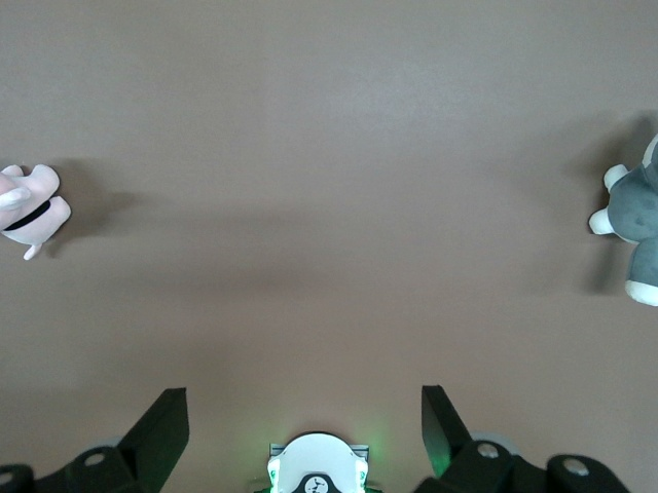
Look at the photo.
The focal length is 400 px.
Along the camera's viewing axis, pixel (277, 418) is 28.7 in out.
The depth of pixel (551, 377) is 28.1 in.
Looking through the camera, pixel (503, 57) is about 22.9 in away.
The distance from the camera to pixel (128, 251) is 25.6 in.
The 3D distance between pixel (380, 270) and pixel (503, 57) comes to 14.6 in.
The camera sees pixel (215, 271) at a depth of 26.0 in.
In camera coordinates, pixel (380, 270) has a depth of 26.0 in.
